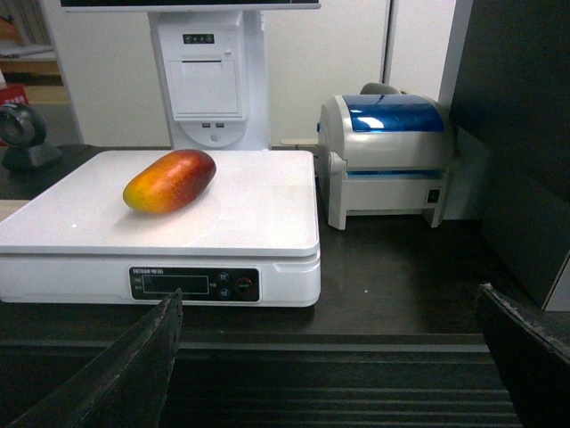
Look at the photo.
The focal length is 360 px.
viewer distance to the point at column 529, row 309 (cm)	40.2
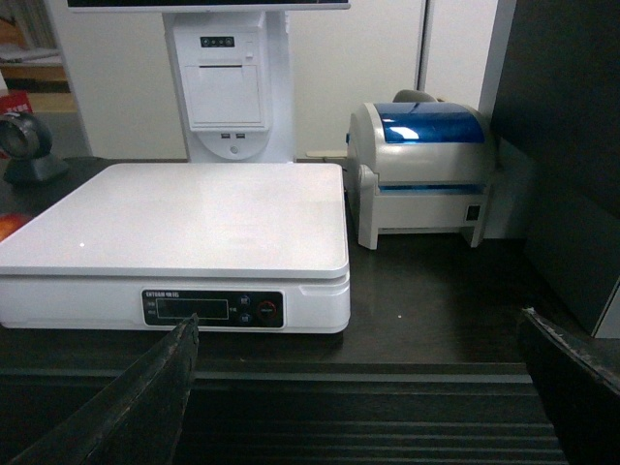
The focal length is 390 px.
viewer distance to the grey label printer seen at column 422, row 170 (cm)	48.6
